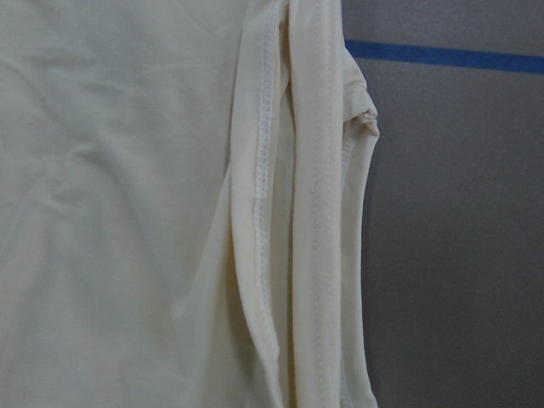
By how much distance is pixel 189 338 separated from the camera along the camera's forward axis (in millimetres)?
193

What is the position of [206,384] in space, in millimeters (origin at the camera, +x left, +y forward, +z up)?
(32, 190, -88)

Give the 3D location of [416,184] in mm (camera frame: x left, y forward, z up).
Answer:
(-77, 211, 10)

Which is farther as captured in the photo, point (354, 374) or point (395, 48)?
point (395, 48)

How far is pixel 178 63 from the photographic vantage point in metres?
0.22

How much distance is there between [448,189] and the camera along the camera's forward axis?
21.0 cm

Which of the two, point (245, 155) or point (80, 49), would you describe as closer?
point (245, 155)

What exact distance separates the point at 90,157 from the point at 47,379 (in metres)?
0.12

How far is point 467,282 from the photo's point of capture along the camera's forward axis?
0.671ft

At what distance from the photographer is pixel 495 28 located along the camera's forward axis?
8.64 inches

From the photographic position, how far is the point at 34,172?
21.1 centimetres

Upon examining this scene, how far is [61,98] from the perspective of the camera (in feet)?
0.71

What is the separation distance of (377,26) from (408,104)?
4.8cm

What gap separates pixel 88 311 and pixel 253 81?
146 millimetres

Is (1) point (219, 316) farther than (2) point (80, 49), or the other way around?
(2) point (80, 49)

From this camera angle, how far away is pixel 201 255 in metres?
0.20

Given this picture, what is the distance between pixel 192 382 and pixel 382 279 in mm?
108

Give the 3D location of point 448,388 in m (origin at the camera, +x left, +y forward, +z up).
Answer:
(-0.089, 0.199, -0.094)

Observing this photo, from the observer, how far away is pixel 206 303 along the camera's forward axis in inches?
7.65

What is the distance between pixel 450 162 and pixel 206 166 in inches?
5.17

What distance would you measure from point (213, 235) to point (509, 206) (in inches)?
6.16
